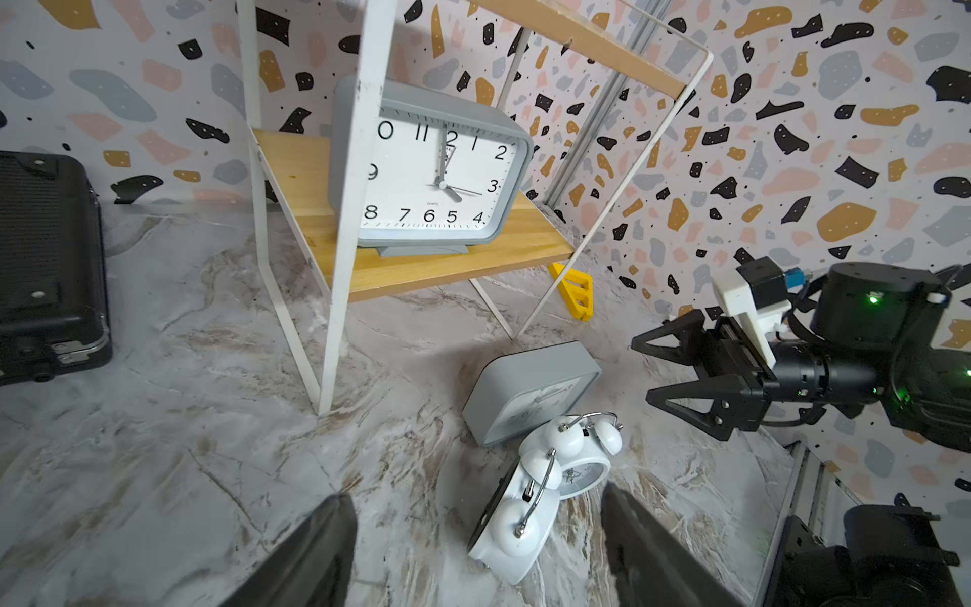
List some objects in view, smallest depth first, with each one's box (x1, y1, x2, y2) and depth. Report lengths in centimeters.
1. gray square clock: [328, 75, 534, 256], 25.3 cm
2. wooden shelf with white frame: [238, 0, 714, 414], 29.3 cm
3. white twin bell alarm clock: [463, 341, 623, 584], 31.0 cm
4. gray square clock: [463, 341, 602, 446], 31.3 cm
5. yellow plastic part: [548, 263, 594, 321], 63.8 cm

